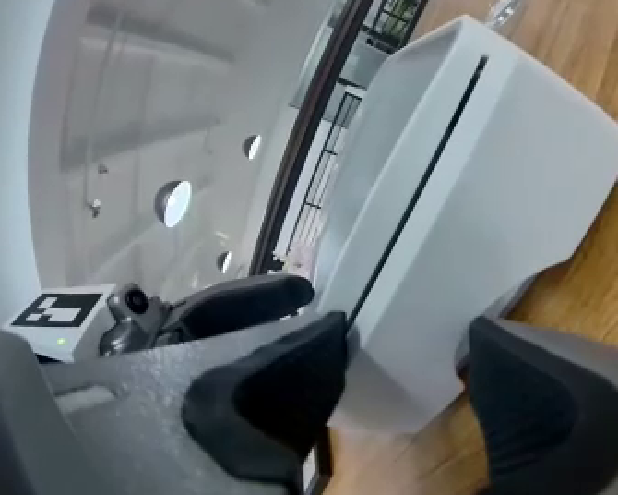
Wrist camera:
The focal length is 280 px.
In camera coordinates, the dark slit at (425,178) has a depth of 86 mm.
In this image, the spot at pixel (344,96) is behind the spot at pixel (356,224) by roughly 5333 mm.
The straight-line distance between the dark slit at (425,178) and the spot at pixel (294,152) is 947 mm.
